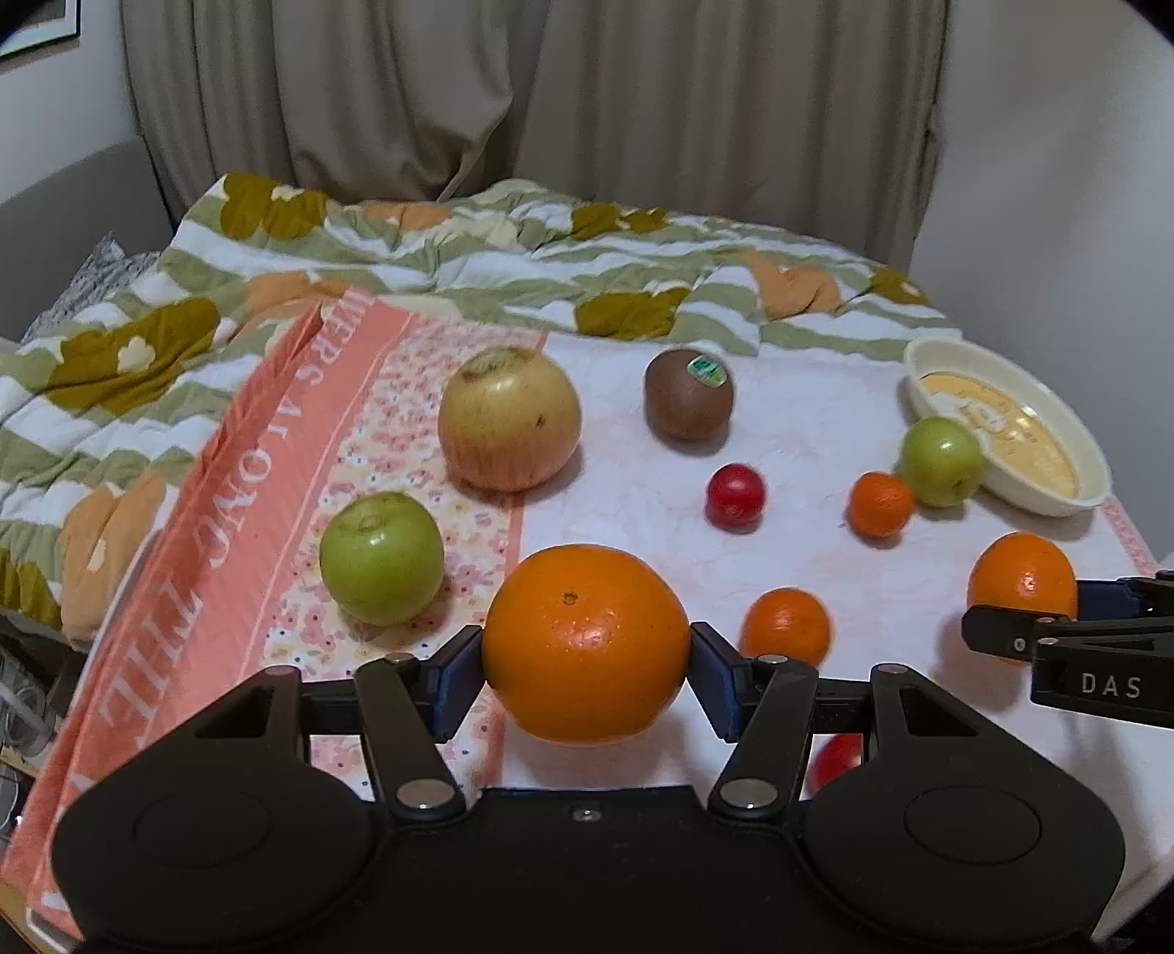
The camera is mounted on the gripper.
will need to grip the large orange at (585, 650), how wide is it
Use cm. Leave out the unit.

5.2

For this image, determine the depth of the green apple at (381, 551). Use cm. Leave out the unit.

19.2

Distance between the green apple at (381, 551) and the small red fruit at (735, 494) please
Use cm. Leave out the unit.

16.0

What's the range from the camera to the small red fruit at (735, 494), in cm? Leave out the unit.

25.3

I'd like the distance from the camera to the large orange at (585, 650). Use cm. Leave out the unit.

12.4

